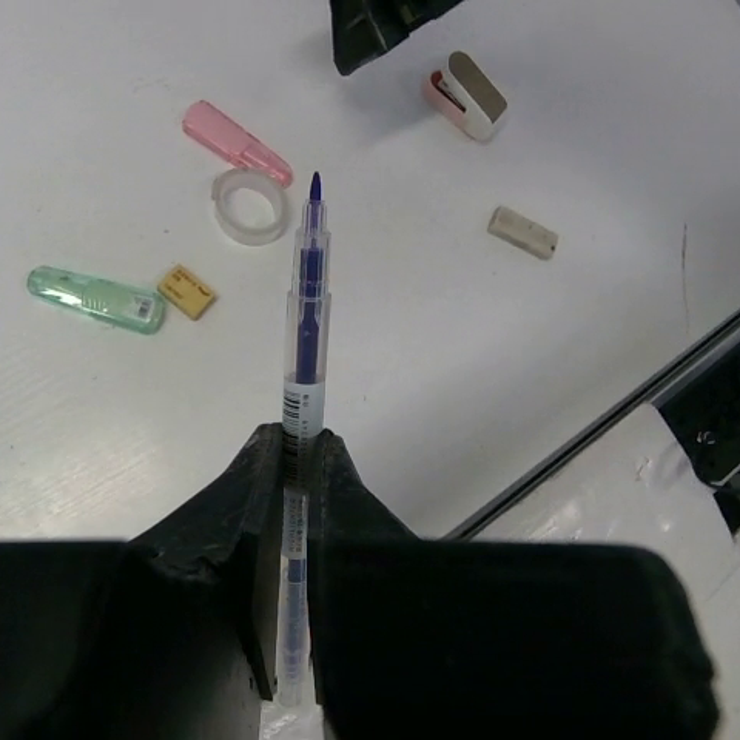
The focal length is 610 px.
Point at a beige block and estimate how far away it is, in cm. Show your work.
Location: (521, 232)
Endpoints: (492, 217), (555, 249)
Size in pixels = √((555 - 492)² + (249 - 217)²) = 71 px
True size ≈ 5.7 cm
Depth = focal length × true size / size in pixels = 610 × 5.7 / 71 = 49.0 cm
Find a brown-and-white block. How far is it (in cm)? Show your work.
Location: (464, 96)
Endpoints: (440, 69), (498, 127)
Size in pixels = √((498 - 440)² + (127 - 69)²) = 82 px
True size ≈ 6.1 cm
Depth = focal length × true size / size in pixels = 610 × 6.1 / 82 = 45.4 cm
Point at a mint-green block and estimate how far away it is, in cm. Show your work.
Location: (94, 299)
Endpoints: (27, 284), (164, 315)
Size in pixels = √((164 - 27)² + (315 - 284)²) = 140 px
True size ≈ 8.7 cm
Depth = focal length × true size / size in pixels = 610 × 8.7 / 140 = 37.9 cm
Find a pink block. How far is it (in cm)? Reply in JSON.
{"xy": [236, 142], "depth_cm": 42.7}
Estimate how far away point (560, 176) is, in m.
0.495
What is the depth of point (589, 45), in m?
0.528
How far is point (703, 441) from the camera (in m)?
0.467
